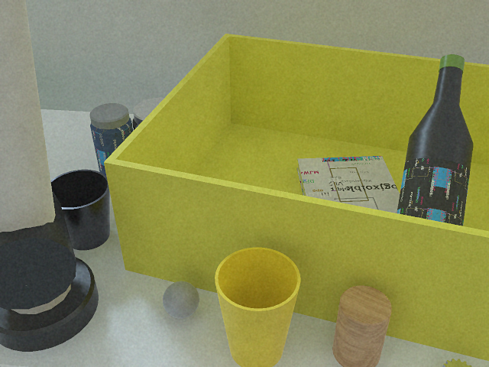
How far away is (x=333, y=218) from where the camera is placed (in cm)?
52.7

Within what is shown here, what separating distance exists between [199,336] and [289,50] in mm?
483

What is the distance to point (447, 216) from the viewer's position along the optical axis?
596mm

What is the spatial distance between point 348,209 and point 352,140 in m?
0.424

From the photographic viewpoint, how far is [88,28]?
1.070m

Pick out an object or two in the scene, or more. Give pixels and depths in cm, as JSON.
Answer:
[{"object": "cylinder", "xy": [361, 326], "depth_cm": 51.9}, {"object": "cup", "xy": [85, 218], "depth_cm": 67.2}]

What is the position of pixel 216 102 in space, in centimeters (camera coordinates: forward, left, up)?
(87.8, 4.7, 13.6)

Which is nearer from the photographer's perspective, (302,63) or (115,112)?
(115,112)

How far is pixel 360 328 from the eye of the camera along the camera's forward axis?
52.1 cm

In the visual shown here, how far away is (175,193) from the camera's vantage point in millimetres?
576

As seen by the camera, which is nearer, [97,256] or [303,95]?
[97,256]

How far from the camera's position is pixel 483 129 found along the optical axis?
0.833m

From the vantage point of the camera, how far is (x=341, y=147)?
2.988 ft

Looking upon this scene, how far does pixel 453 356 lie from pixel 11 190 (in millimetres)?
490

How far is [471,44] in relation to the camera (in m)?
1.003

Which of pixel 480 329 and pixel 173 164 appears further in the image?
pixel 173 164

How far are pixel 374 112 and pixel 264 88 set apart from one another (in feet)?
0.623

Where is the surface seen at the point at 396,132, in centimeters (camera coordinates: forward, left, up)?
(88.3, -25.6, 8.5)
